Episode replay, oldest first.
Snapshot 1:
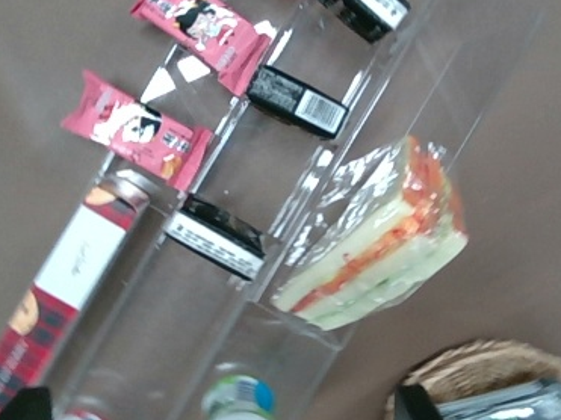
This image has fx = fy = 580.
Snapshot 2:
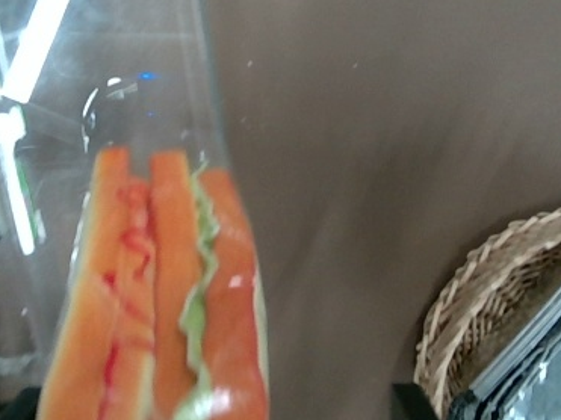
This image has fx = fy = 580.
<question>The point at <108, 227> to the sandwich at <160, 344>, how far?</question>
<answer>around 4.4 centimeters</answer>
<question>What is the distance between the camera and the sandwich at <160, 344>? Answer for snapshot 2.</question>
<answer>around 13.5 centimeters</answer>
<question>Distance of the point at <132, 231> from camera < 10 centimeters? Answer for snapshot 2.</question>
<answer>no</answer>
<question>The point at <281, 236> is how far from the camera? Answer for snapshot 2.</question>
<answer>around 37.3 centimeters</answer>
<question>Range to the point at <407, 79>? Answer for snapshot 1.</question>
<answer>around 56.2 centimeters</answer>
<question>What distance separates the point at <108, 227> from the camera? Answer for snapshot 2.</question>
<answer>around 16.4 centimeters</answer>
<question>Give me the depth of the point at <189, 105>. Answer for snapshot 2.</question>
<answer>around 34.3 centimeters</answer>
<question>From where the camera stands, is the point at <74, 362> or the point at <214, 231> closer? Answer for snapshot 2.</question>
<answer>the point at <74, 362></answer>
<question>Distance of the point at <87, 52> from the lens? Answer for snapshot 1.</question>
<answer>around 54.0 centimeters</answer>
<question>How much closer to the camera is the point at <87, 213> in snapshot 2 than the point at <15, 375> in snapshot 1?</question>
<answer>28.4 centimeters</answer>
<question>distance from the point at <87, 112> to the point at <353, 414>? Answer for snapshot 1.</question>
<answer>around 38.9 centimeters</answer>
